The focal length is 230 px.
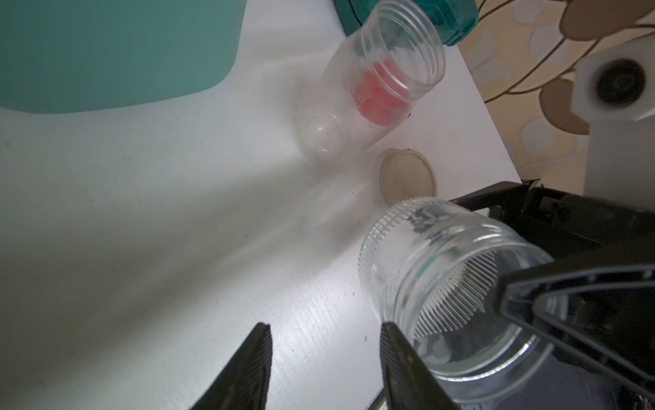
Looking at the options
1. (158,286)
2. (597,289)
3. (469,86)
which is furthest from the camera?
(469,86)

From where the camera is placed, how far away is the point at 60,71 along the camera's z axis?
0.420 feet

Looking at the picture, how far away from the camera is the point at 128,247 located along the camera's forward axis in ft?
0.543

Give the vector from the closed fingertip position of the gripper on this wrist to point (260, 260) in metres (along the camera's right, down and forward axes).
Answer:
(-0.060, -0.004, 0.109)

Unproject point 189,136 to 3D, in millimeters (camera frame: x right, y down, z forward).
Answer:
(-118, -54, 196)

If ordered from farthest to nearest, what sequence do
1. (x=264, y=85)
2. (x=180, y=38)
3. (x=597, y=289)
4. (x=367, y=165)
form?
(x=367, y=165) > (x=264, y=85) > (x=180, y=38) > (x=597, y=289)

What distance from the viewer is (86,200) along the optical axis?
6.29 inches

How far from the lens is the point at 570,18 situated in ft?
1.190

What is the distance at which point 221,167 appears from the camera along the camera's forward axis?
0.203 meters

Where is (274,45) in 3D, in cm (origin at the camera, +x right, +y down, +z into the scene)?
(-5.7, -16.1, 24.8)

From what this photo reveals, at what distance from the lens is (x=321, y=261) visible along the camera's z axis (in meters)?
0.229

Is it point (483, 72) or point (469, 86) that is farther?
point (483, 72)

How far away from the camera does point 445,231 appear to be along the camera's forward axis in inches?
4.01

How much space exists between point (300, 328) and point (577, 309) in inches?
7.24

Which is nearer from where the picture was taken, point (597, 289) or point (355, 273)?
point (597, 289)

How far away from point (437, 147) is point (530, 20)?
0.967ft

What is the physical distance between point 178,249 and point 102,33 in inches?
5.15

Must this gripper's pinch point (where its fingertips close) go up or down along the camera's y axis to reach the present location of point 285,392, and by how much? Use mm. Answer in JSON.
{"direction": "down", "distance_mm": 99}

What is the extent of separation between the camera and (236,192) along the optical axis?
0.205 metres

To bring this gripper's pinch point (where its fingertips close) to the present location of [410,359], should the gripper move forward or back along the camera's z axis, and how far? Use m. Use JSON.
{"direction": "back", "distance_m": 0.024}

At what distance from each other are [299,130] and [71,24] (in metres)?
0.164

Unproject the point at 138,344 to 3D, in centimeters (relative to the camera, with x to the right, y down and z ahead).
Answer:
(-13.1, 9.1, 15.9)

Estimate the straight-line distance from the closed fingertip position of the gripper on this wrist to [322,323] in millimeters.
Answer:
135

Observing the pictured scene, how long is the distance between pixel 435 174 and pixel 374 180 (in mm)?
113

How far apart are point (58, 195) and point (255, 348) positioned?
0.600 ft

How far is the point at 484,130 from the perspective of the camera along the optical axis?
1.333 feet

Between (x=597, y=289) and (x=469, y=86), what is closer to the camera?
(x=597, y=289)
